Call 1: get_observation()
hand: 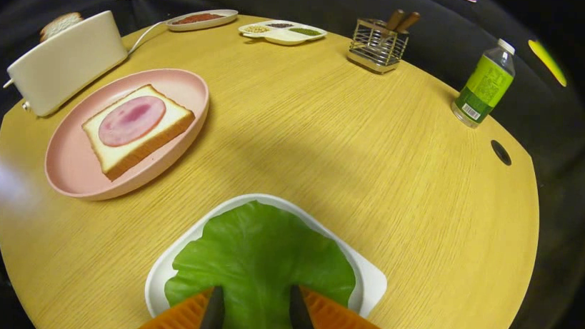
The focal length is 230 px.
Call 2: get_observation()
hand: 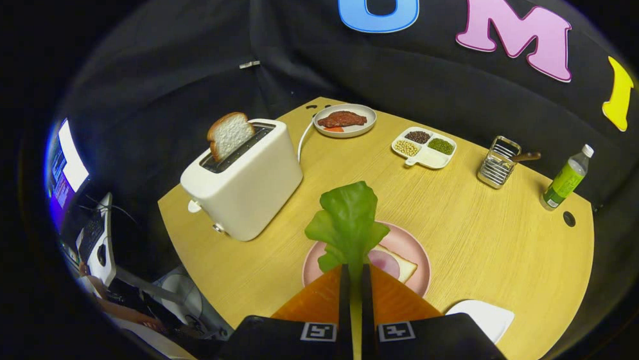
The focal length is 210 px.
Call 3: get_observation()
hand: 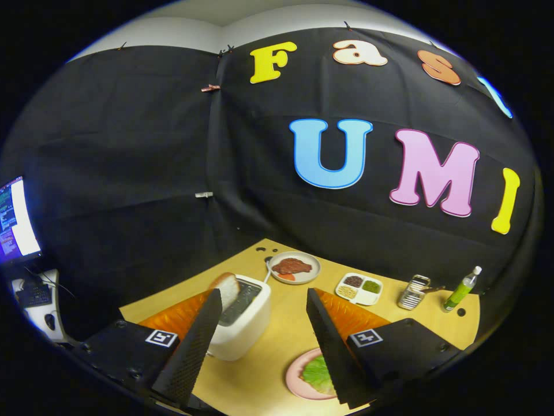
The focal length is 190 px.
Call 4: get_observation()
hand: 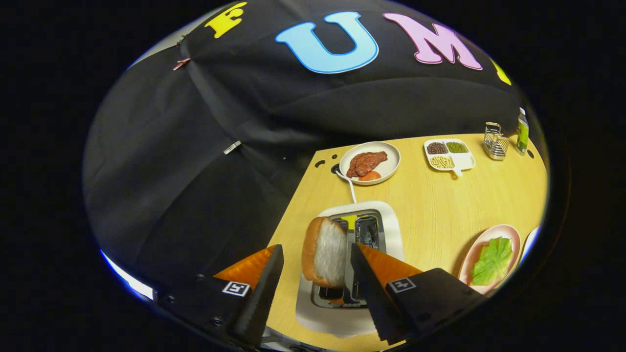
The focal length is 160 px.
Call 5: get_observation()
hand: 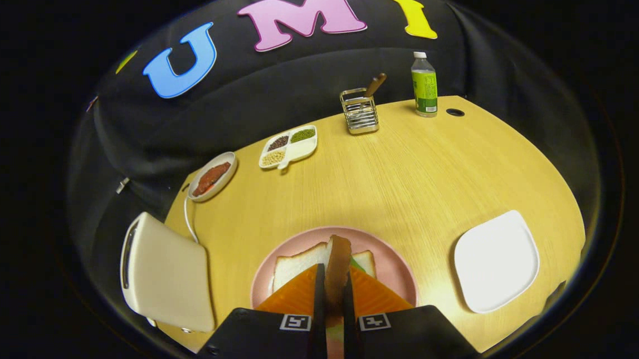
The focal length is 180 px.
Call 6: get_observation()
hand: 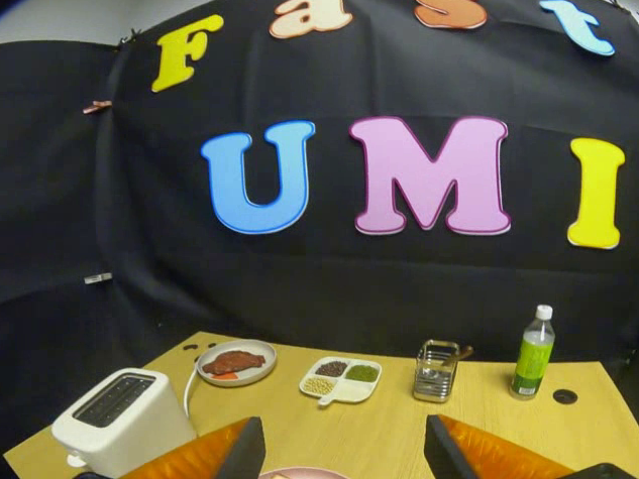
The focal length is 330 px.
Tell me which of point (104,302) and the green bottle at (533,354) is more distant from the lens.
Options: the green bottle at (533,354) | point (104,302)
point (104,302)

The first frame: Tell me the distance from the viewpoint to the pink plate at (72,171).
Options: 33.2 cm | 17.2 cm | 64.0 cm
17.2 cm

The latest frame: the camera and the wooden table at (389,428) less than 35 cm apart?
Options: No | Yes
No

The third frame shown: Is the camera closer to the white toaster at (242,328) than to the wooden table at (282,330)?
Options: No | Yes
Yes

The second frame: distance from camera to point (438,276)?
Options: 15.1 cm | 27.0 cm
27.0 cm

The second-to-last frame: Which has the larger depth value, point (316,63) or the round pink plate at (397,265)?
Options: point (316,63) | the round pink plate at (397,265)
point (316,63)

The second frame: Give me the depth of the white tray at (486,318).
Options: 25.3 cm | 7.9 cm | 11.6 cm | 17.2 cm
17.2 cm

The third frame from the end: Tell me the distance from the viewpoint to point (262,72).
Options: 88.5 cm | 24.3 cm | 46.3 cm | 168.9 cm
46.3 cm

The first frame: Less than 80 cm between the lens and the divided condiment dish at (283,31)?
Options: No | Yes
Yes

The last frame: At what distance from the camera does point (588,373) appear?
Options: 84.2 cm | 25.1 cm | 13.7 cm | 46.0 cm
46.0 cm

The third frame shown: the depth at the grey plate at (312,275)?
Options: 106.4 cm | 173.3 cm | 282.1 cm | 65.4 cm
65.4 cm

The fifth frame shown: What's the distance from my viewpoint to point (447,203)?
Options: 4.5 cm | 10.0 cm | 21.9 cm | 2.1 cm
21.9 cm

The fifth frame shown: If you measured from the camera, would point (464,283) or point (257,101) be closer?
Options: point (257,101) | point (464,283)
point (464,283)

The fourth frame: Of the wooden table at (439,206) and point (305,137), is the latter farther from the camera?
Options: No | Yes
Yes

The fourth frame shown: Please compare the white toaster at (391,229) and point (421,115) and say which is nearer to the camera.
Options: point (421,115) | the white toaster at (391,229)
the white toaster at (391,229)

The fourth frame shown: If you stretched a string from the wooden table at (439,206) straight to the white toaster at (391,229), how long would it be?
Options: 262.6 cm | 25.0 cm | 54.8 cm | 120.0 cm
25.0 cm

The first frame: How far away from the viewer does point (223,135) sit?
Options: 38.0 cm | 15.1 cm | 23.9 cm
23.9 cm

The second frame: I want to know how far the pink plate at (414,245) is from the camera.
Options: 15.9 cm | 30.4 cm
30.4 cm

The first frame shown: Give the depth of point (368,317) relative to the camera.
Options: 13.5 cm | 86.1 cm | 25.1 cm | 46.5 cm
13.5 cm

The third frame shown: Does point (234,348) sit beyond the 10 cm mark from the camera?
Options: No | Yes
Yes

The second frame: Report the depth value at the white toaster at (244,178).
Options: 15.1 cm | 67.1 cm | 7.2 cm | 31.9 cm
31.9 cm

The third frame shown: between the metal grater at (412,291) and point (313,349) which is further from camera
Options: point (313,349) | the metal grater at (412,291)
the metal grater at (412,291)

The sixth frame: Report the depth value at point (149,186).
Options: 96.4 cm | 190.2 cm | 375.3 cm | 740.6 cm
96.4 cm

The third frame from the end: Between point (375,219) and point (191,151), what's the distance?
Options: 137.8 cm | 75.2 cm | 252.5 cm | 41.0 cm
75.2 cm

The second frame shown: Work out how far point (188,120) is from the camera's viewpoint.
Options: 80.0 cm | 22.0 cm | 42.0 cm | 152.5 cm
80.0 cm

